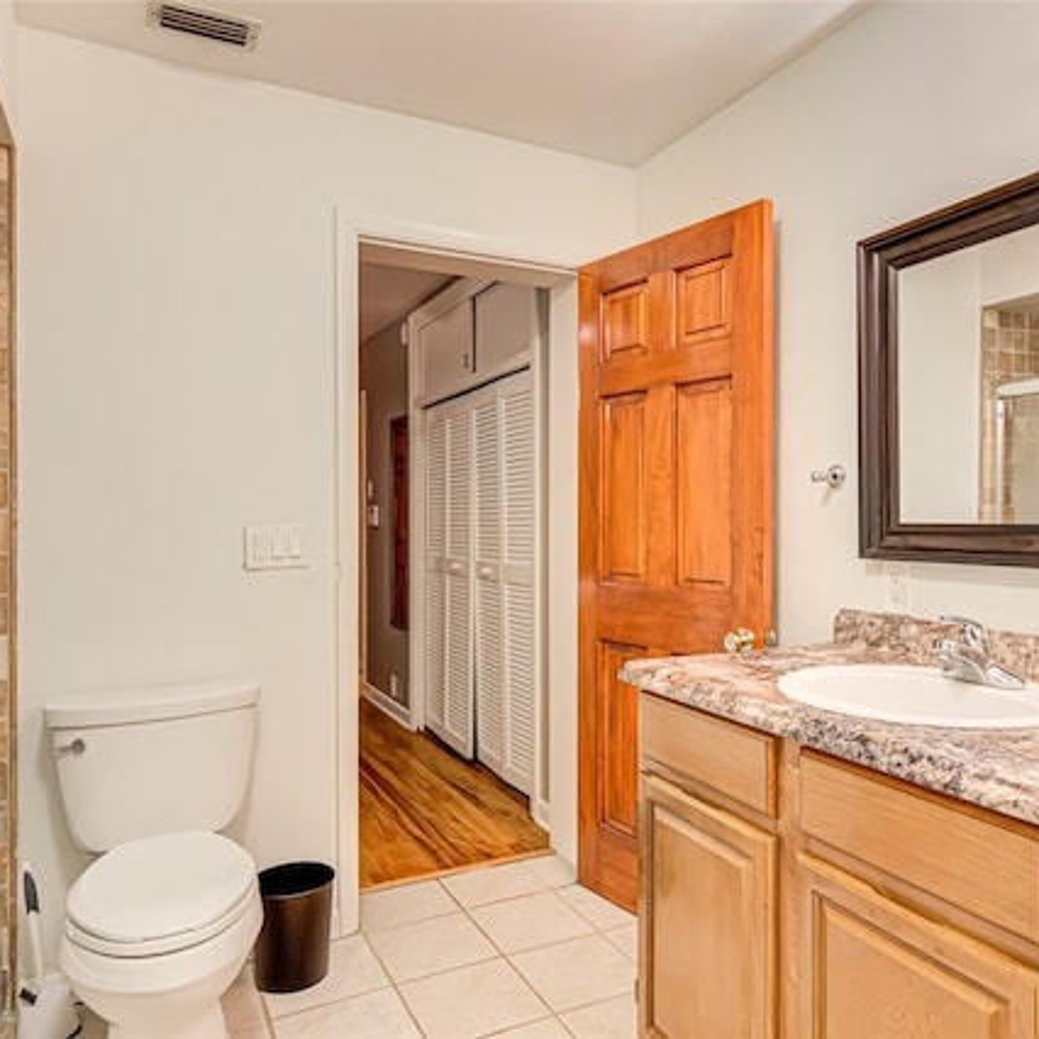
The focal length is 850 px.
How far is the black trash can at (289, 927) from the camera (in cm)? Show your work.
Edges: (299, 860), (290, 993)
Real size ~ 33.3 cm
Size in the image = sqrt((299 - 290)**2 + (993 - 860)**2) = 133 px
Distance = focal length * real size / size in the image = 850 * 33.3 / 133 = 212.8 cm
